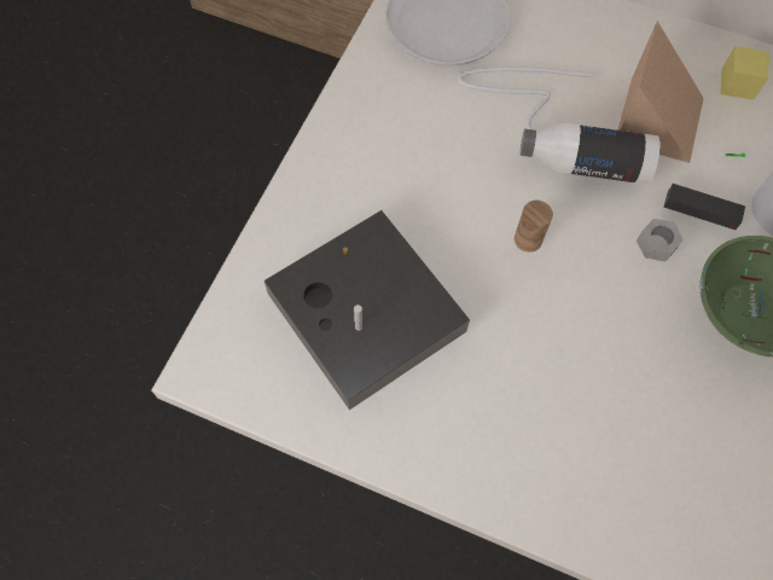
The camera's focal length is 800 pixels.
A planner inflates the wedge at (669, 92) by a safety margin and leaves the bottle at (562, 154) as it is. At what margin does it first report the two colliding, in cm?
0.5 centimeters.

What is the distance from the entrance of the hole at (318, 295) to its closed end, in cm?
1.3 centimeters.

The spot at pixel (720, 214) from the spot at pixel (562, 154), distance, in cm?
18.4 centimeters.

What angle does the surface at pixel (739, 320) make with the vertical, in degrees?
90 degrees.

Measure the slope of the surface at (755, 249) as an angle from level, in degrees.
61 degrees.

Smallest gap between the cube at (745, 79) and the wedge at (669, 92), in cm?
2.2 centimeters.

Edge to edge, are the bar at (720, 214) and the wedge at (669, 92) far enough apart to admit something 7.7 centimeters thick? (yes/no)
No.

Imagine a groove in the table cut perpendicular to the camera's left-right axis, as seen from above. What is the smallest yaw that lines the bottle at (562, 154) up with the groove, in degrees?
82 degrees.

